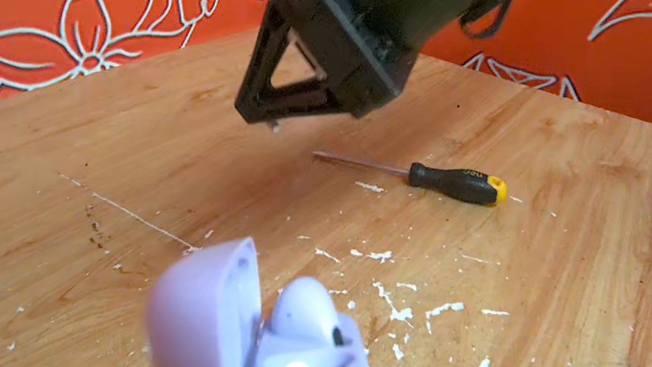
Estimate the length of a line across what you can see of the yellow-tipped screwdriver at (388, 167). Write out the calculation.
Actual span ≈ 19.0 cm
Edge pixels: (314, 151), (506, 194)
Span in the image = √((506 - 314)² + (194 - 151)²) = 197 px
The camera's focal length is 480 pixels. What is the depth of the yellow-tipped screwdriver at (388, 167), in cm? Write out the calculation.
Distance = focal length × actual span / span in the image = 480 × 19.0 / 197 = 46.3 cm
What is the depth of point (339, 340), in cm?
8.2
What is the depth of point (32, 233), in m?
0.378
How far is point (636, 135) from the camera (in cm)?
58.4
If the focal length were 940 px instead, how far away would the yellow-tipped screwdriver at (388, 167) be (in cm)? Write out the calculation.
Distance = focal length × actual span / span in the image = 940 × 19.0 / 197 = 90.7 cm
